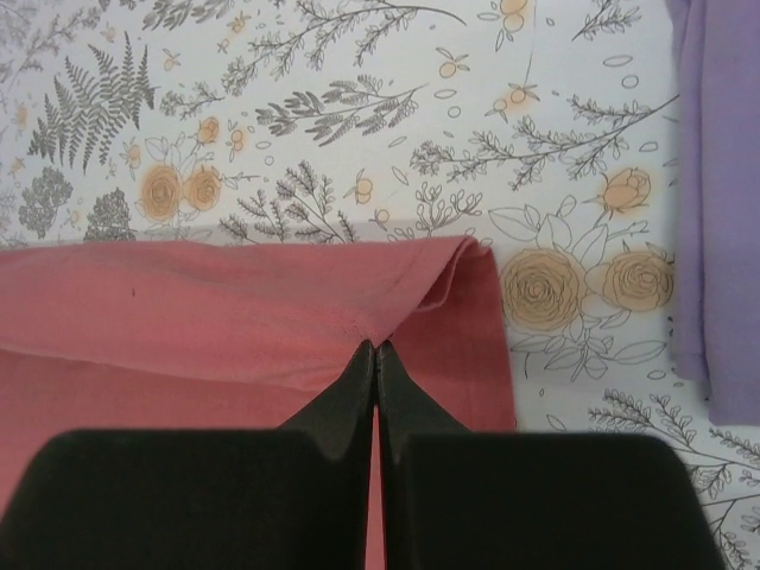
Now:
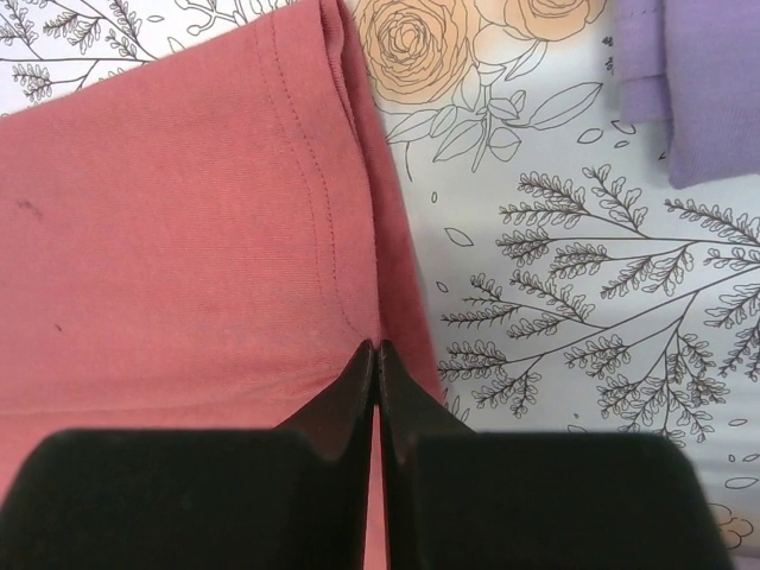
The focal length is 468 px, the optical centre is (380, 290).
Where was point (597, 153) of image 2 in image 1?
[661, 387]
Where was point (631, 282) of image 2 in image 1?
hidden
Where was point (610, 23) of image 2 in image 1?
[673, 309]
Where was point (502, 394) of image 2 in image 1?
hidden
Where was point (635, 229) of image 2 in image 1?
[687, 444]
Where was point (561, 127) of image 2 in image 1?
[636, 365]
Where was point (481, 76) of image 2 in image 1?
[584, 322]
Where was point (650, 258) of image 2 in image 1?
[697, 467]
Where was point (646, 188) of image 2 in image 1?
[695, 417]
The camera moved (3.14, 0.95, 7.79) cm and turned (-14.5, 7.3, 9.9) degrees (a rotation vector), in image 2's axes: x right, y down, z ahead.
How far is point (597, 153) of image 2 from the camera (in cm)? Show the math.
In image 1: (661, 387)
Lens distortion: small
Without the rotation = (661, 387) rotated by (14.5, -7.3, -9.9) degrees = (585, 224)
Parallax in y = 224 - 153 = 71 px
Pixels from centre = 224 - 290 = -66 px
Depth = (focal length × move down - pixels from centre × move ahead) / parallax = (468 × 0.95 - (-66) × 7.79) / 71 = (444.6 - (-514.14)) / 71 = 958.74 / 71 = 13.5 cm
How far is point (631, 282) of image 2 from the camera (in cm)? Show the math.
In image 1: hidden, so can't triangulate
Depth by eye ≈ 13.8 cm
